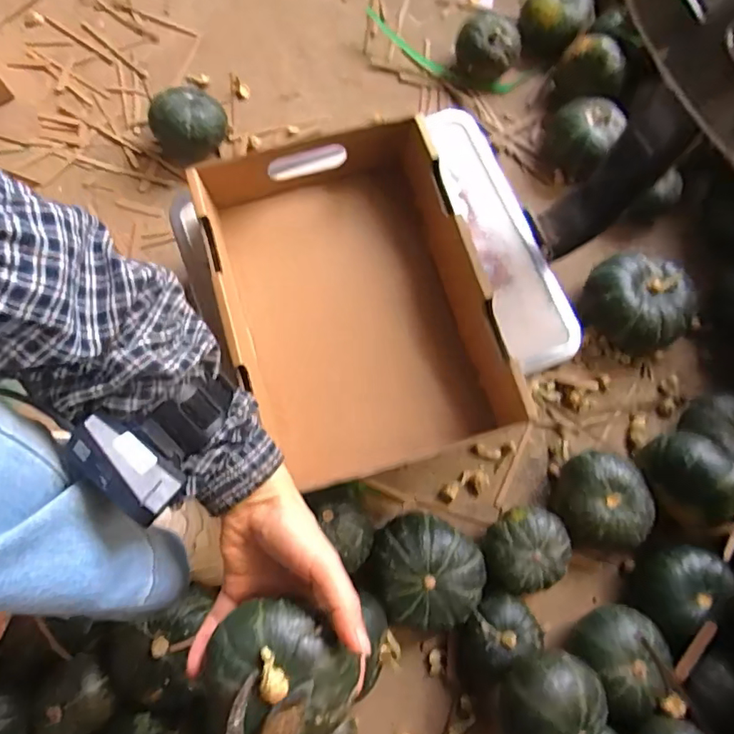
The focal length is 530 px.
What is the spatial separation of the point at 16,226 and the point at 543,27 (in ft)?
2.157

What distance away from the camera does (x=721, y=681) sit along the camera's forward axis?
1.448 ft

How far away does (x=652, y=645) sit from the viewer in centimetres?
46.9

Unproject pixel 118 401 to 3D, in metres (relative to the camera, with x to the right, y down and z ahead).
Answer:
(-0.146, 0.020, 0.305)

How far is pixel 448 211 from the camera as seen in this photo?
0.468m

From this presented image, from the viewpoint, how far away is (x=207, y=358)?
1.103 feet

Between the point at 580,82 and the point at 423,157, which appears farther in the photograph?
the point at 580,82

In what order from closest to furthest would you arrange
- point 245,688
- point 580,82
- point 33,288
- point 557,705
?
point 33,288 → point 245,688 → point 557,705 → point 580,82

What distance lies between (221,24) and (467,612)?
29.96 inches

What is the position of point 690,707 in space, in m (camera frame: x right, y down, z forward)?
(0.271, 0.286, 0.444)

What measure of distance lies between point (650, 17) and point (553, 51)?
0.369 m

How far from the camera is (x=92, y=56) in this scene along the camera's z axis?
66.9 centimetres

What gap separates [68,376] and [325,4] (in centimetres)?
65.1

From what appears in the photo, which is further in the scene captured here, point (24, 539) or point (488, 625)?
point (488, 625)

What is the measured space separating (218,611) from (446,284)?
12.63 inches

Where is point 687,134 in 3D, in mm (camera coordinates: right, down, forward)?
(266, -193, 446)

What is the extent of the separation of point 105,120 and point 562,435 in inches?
25.92

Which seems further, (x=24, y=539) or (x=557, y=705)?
(x=557, y=705)

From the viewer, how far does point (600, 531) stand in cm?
49.5

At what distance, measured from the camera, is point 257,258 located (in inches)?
20.12

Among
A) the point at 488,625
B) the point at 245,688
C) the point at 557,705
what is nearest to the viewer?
the point at 245,688

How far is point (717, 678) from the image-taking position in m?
0.444

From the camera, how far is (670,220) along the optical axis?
0.654 m
